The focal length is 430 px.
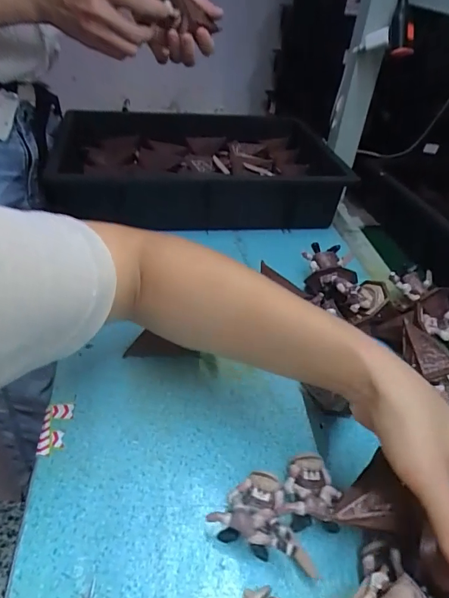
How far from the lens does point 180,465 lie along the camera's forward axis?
366mm

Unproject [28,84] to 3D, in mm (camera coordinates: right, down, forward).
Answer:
(-277, -303, 612)

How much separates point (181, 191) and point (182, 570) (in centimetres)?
46.3

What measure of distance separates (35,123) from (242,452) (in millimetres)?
570

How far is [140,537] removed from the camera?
0.32 meters

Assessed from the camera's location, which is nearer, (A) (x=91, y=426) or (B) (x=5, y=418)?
(A) (x=91, y=426)

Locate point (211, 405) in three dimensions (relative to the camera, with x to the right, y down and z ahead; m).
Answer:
(-0.012, 0.102, 0.417)

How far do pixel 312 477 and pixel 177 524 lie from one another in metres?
0.11

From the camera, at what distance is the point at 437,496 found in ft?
0.79

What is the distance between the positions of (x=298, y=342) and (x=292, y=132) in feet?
2.14

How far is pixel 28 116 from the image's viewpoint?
2.116 feet

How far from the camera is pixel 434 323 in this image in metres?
0.49

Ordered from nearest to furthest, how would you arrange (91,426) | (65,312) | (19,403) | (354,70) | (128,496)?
(65,312) → (128,496) → (91,426) → (354,70) → (19,403)

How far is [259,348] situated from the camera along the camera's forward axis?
1.092 ft

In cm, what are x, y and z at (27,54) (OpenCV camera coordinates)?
(-25.2, -31.2, 55.3)

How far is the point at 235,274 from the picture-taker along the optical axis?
0.33 metres

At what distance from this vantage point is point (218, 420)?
0.40 meters

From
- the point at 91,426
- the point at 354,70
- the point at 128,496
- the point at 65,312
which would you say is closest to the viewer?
the point at 65,312

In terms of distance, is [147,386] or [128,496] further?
[147,386]

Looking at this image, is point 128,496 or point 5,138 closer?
point 128,496

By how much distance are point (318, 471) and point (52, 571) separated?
207 mm

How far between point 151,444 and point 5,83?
53.3 cm

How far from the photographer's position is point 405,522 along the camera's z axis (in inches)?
11.12
